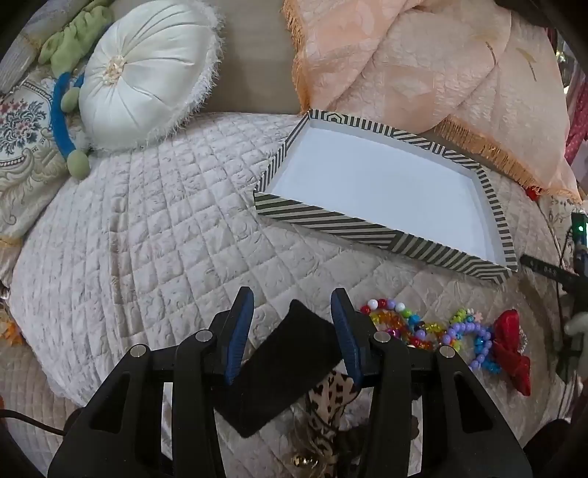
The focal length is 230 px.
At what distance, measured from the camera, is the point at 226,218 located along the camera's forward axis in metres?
0.248

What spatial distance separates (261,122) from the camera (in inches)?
15.45

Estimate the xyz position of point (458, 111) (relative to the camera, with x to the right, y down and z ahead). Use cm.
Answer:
(31.6, -24.5, 28.7)

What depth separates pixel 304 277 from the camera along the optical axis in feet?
0.677

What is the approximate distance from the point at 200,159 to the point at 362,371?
0.347 metres

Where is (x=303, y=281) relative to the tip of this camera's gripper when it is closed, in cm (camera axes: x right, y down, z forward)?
(1.1, 0.2, 7.3)

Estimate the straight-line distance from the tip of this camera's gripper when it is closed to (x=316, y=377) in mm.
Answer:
53

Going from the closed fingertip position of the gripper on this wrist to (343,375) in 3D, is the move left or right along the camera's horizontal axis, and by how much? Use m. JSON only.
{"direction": "right", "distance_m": 0.035}

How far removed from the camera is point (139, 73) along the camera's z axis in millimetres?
254

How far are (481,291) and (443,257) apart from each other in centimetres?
7.9

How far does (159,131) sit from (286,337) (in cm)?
40.4

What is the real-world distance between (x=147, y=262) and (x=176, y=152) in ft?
0.708

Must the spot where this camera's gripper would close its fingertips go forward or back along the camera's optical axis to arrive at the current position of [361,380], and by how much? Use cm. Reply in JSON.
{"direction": "back", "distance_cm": 6.7}

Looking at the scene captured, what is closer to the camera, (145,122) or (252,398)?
(252,398)

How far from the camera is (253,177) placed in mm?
288

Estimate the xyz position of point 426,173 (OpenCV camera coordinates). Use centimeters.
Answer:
(21.2, -10.6, 30.0)

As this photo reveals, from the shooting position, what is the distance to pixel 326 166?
0.296 m

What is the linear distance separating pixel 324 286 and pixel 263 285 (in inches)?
2.15

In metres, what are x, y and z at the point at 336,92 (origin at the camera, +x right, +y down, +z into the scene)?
(0.084, -0.270, 0.345)

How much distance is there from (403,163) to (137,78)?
0.487m

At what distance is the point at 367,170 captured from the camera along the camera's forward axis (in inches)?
11.54

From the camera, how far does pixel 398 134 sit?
1.042 ft

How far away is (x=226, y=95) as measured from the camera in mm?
430

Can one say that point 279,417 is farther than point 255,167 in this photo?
No

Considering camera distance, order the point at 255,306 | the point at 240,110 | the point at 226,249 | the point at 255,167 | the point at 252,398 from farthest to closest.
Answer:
the point at 240,110 → the point at 255,167 → the point at 226,249 → the point at 255,306 → the point at 252,398

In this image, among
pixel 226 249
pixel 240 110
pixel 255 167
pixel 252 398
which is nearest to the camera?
pixel 252 398

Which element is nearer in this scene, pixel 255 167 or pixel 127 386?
pixel 127 386
